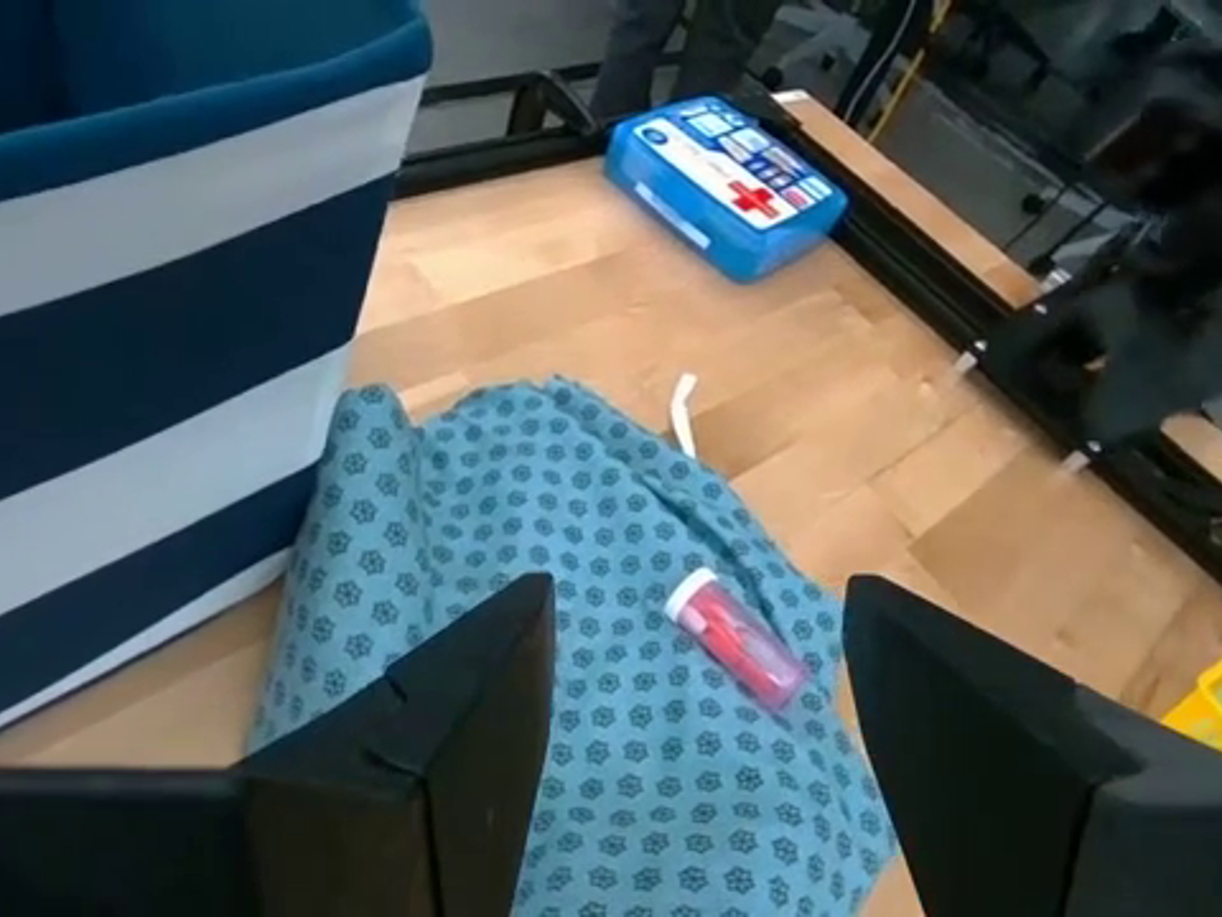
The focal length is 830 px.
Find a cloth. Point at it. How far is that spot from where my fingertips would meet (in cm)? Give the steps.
Where the fingertips would meet: pixel (694, 611), depth ≈ 11.0 cm
Cloth: pixel (709, 813), depth ≈ 30.5 cm
Forward = object depth − fingertip depth = 30.5 − 11.0 = 19.5 cm
Right of the fingertips ≈ 2.4 cm
Down from the fingertips ≈ 11.0 cm
Distance = √(forward² + right² + down²) = √(19.5² + 2.4² + 11.0²) = 22.5 cm
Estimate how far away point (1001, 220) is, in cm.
317.3
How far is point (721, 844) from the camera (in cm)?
29.2
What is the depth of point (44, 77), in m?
0.36
